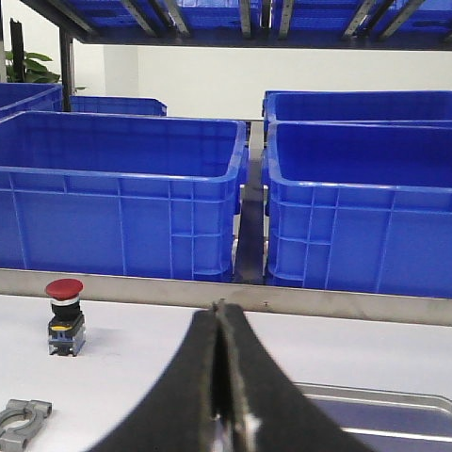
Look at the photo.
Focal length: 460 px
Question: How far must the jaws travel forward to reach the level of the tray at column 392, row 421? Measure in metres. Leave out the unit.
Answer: 0.223

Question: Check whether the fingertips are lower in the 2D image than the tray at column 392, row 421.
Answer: no

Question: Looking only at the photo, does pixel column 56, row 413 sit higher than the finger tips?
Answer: no

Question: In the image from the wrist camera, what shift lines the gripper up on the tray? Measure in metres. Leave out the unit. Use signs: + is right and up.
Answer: [0.154, -0.241]

